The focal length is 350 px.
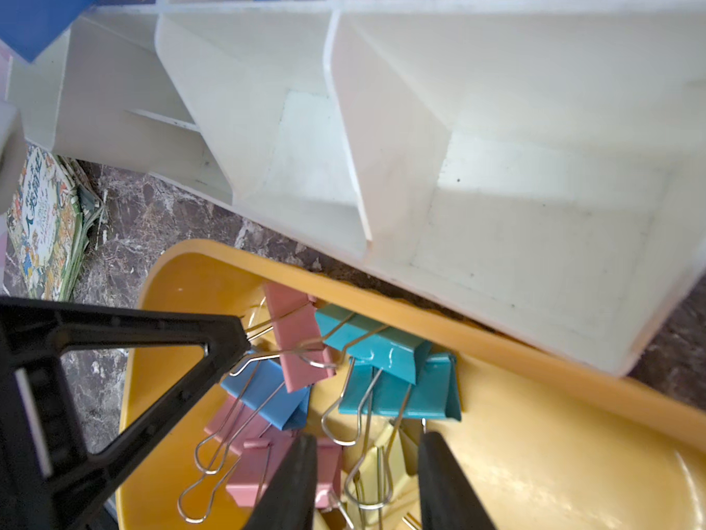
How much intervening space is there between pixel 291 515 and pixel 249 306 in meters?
0.15

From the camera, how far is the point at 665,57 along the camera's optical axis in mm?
59

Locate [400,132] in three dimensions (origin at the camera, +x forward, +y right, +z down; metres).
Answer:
(0.118, 0.016, -0.042)

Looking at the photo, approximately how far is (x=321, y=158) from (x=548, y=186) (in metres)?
0.10

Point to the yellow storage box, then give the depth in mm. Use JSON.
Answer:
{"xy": [569, 482], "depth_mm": 130}

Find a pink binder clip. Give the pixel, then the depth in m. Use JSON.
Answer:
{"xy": [294, 331], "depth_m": 0.169}

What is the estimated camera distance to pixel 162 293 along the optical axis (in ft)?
0.56

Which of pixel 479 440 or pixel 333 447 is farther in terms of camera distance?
pixel 333 447

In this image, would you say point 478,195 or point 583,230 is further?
point 478,195

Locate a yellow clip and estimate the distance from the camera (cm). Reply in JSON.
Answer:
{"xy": [399, 461], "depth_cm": 15.1}

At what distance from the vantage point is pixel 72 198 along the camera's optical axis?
333 mm

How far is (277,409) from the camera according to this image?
184mm

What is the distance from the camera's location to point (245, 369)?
20.3 centimetres

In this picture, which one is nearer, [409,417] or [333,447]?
[409,417]

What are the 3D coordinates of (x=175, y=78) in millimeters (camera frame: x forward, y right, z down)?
(131, -66, -65)

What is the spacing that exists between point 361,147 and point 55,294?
429mm

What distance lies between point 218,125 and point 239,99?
1.5 cm

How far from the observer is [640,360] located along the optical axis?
0.393 feet

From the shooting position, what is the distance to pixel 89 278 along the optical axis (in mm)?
352

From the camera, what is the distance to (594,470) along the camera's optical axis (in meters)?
0.12
